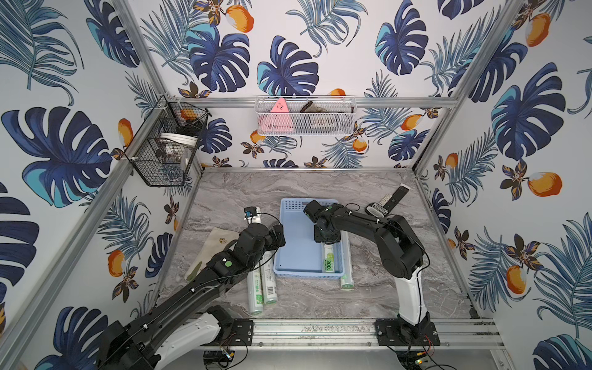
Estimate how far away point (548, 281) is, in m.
0.606
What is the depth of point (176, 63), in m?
0.854
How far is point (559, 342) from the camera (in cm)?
58.0
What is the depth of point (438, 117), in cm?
103.4
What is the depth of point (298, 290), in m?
0.852
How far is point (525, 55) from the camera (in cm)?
68.6
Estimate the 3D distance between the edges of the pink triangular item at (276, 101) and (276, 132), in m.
0.117
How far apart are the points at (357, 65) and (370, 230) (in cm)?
64.3
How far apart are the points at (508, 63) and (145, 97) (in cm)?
124.5
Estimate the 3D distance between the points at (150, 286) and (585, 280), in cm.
128.0
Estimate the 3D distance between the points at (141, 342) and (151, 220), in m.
0.558
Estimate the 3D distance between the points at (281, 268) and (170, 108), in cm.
78.8
